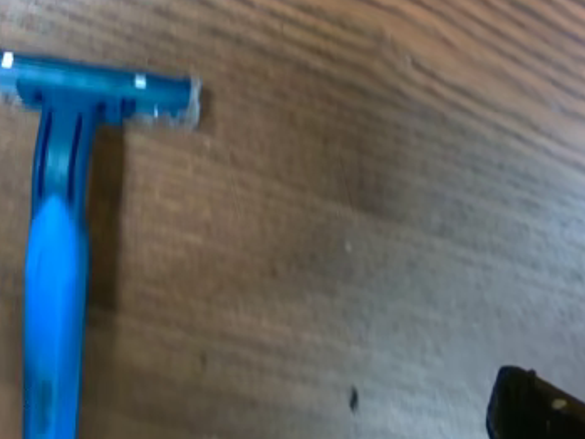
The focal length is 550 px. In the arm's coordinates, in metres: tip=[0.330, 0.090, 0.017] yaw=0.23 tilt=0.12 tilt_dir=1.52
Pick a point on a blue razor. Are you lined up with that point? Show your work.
Blue razor: at (86, 96)
Spot straight below the gripper: (221, 313)
Offset right in the image ≈ -0.023 m
Offset up in the image ≈ 0.050 m
Image right, in the arm's axes = (cos(yaw), sin(yaw)) = (cos(0.23), sin(0.23)) = (0.974, 0.228)
Image up, in the arm's axes = (-sin(yaw), cos(yaw)) = (-0.228, 0.974)
Move = offset right × image right + offset up × image up = -0.023 × (0.974, 0.228) + 0.050 × (-0.228, 0.974) = (-0.034, 0.043) m
Target = tip + move = (0.330, 0.090) + (-0.034, 0.043) = (0.296, 0.133) m
Distance to move = √((-0.034)² + 0.043²) = 0.055 m
Lined up (within 0.02 m)? 0.055 ≥ 0.02, so no
